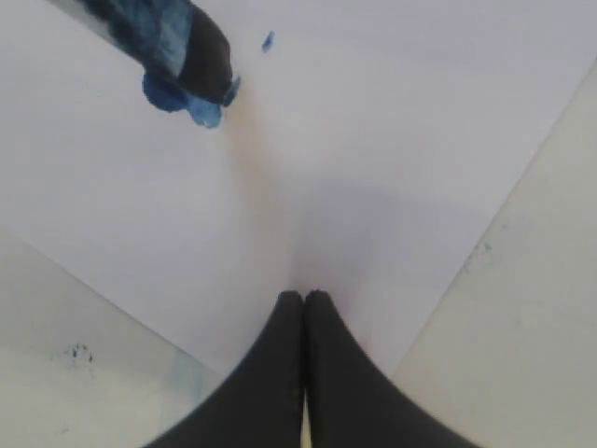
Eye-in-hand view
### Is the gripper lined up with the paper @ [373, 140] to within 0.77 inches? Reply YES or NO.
NO

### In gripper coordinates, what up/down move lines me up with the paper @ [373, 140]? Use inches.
up: 1.6

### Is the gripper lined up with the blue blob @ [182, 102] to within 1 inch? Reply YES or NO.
NO

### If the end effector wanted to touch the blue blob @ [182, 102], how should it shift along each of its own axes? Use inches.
left: 1.4, then up: 2.1, then forward: 1.3

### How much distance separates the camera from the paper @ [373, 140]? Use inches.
5.4

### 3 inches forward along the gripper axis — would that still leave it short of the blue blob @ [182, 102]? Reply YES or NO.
NO

